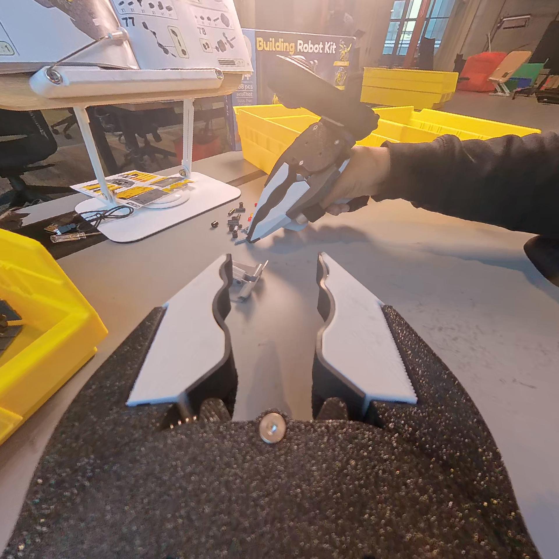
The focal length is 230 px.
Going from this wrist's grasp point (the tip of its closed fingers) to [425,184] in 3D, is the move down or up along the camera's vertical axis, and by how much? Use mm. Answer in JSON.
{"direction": "up", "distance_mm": 99}

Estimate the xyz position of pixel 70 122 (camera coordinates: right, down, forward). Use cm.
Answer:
(-282.2, -211.8, 316.9)

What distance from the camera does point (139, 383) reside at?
65 millimetres

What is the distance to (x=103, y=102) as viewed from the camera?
25.2cm

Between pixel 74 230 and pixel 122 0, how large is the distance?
264 millimetres

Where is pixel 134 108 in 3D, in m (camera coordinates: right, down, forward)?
(-0.828, -0.976, 1.338)

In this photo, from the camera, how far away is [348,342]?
7.8cm

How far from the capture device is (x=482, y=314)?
0.241m

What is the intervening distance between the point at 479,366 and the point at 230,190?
423mm

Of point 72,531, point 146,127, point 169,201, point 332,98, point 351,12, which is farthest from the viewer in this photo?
point 146,127

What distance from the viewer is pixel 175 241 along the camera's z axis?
317 millimetres

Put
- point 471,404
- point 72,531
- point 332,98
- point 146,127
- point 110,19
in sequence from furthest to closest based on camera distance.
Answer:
point 146,127 > point 110,19 > point 332,98 > point 471,404 > point 72,531

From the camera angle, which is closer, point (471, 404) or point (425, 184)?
point (471, 404)

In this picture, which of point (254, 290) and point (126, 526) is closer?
point (126, 526)

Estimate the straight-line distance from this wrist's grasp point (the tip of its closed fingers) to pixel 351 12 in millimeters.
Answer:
755

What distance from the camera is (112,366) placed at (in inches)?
2.74

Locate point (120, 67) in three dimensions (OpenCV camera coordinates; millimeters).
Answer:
(-166, -221, 245)

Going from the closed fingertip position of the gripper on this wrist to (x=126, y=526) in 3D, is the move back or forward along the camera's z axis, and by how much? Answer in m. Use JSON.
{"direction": "back", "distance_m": 0.114}

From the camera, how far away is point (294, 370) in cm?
19.2

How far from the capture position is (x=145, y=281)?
260 mm

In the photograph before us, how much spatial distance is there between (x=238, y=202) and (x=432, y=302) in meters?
0.324

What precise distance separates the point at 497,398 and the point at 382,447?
0.673 ft

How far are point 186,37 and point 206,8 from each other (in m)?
0.060

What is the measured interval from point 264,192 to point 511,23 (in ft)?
16.551

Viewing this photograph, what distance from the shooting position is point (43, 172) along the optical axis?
2233 mm

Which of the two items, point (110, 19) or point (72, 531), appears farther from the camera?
point (110, 19)

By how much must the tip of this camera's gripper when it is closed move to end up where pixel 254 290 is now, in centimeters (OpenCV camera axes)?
(-2.7, 2.6, 10.4)
